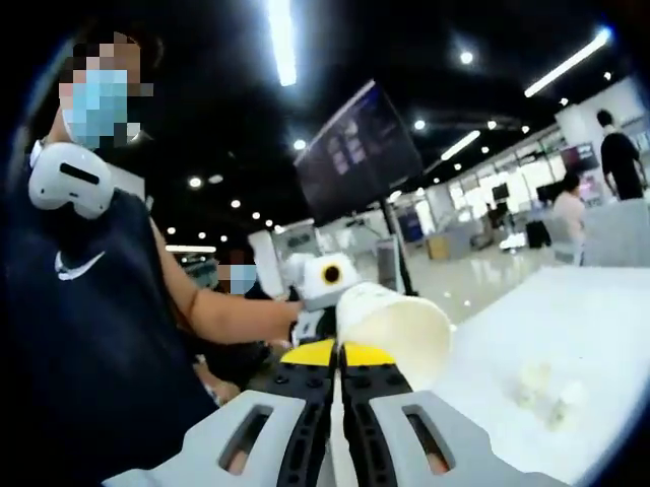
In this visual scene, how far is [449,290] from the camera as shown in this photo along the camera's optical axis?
131.29 inches

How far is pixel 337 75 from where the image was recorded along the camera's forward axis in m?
1.718

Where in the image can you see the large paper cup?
(400, 329)

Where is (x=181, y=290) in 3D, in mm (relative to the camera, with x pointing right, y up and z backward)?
(-305, -87, -340)

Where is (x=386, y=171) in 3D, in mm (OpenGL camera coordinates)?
(150, 221, -600)

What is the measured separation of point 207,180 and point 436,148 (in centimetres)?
449.2

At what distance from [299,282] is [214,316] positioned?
0.211 metres

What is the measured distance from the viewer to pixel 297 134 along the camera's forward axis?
2.604 m

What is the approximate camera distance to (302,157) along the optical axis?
93.2cm

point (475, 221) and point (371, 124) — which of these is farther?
point (475, 221)

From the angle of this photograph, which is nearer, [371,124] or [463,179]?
[371,124]

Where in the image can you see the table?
(590,325)

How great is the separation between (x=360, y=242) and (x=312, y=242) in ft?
5.189

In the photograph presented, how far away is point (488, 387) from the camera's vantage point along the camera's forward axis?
326mm

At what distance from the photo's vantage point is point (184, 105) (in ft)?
4.534

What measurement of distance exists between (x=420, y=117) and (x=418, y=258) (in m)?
4.340

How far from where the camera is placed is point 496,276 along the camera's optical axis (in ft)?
9.840

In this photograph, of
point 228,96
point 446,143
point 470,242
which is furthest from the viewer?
point 470,242

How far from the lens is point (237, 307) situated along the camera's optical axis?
0.361 metres
